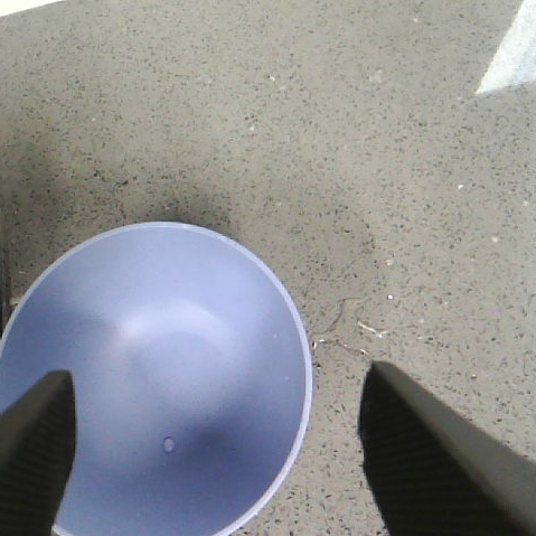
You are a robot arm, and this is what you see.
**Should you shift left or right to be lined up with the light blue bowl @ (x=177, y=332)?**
left

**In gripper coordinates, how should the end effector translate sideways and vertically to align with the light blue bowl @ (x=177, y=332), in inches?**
left by 1.0 inches and down by 3.3 inches

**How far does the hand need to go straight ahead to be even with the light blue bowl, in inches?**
7.3 inches

